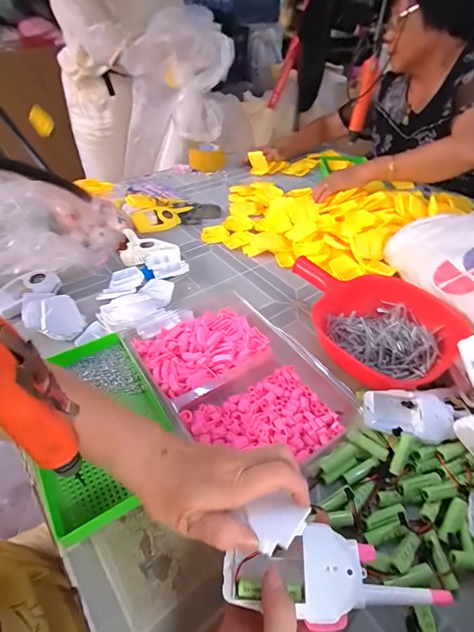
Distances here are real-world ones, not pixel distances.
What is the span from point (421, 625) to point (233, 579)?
191mm

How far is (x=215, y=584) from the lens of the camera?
1.073 feet

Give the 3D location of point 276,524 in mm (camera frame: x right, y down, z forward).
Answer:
(31, 166, 262)

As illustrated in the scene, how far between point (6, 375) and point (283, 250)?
2.052 ft

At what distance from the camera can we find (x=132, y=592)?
32.5cm

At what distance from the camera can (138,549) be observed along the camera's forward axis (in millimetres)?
349

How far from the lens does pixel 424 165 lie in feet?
2.508

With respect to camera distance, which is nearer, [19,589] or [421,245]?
[19,589]

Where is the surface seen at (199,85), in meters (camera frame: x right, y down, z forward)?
(-0.108, -0.664, 1.017)

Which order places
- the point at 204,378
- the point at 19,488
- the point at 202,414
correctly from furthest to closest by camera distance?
the point at 19,488 > the point at 204,378 > the point at 202,414

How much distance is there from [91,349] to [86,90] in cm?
120.5

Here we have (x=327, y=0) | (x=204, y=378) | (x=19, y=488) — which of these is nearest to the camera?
(x=204, y=378)

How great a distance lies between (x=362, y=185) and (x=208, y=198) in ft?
1.338

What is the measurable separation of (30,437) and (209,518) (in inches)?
5.61

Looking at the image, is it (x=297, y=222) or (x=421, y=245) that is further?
(x=297, y=222)

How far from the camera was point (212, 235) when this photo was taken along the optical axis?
0.806 metres

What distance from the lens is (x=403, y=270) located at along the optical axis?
66.6 cm

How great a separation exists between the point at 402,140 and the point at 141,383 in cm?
103.2

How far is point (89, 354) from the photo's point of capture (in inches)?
20.28

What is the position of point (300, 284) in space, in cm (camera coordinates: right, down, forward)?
(13.0, -6.3, 69.0)

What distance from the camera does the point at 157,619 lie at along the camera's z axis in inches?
12.18

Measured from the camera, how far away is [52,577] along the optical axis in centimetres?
36.0
